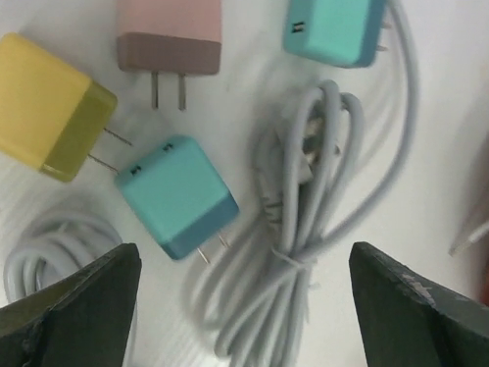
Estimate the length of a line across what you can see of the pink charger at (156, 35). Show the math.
Physical size ~ 4.2 cm
Endpoints: (117, 35), (220, 35)
Size in pixels = 220 - 117 = 103 px
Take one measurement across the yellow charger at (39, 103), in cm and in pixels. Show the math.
Physical size ~ 4.0 cm
Endpoints: (9, 156), (65, 61)
Size in pixels = sqrt((65 - 9)**2 + (156 - 61)**2) = 110 px
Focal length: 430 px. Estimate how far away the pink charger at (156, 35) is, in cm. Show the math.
Depth = focal length * physical size / size in pixels = 430 * 4.2 / 103 = 17.5 cm
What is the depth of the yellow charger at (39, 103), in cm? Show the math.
Depth = focal length * physical size / size in pixels = 430 * 4.0 / 110 = 15.6 cm
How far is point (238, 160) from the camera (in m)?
0.228
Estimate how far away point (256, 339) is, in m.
0.235
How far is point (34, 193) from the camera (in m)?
0.183
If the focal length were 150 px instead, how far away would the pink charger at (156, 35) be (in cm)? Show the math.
Depth = focal length * physical size / size in pixels = 150 * 4.2 / 103 = 6.1 cm
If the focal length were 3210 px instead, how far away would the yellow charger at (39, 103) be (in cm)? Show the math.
Depth = focal length * physical size / size in pixels = 3210 * 4.0 / 110 = 116.7 cm
